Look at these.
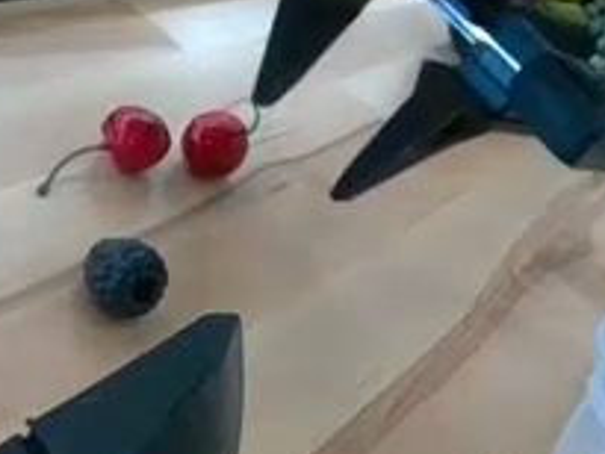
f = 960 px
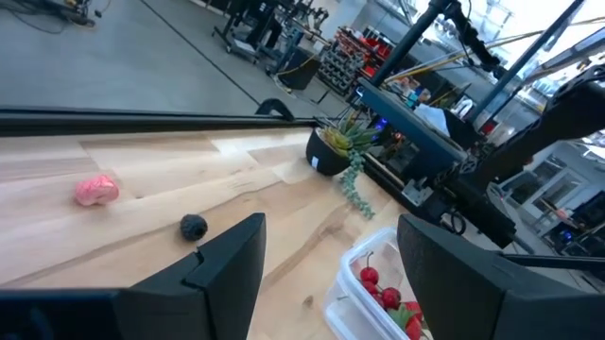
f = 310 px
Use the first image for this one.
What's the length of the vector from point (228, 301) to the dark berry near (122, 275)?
Close to 1.9 in.

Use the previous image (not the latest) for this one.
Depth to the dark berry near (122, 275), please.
Close to 11.2 in.

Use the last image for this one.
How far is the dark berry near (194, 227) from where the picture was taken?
11.0 in.

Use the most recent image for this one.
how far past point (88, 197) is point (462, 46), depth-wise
Close to 34.6 in.

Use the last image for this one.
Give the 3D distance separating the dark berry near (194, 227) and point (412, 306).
Roughly 10.1 in in a straight line.

